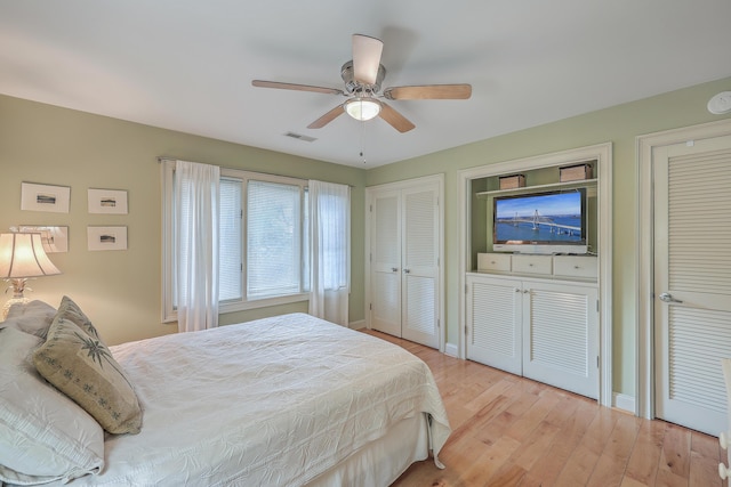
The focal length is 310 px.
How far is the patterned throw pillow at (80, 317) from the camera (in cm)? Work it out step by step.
Edge pixels: (56, 313), (100, 339)
True size ≈ 25.5 cm
Size in pixels = √((100 - 56)² + (339 - 313)²) = 51 px
Depth = focal length × true size / size in pixels = 310 × 25.5 / 51 = 155.0 cm
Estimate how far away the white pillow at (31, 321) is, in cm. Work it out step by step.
Edge pixels: (8, 311), (51, 322)
True size ≈ 23.2 cm
Size in pixels = √((51 - 8)² + (322 - 311)²) = 44 px
Depth = focal length × true size / size in pixels = 310 × 23.2 / 44 = 163.5 cm
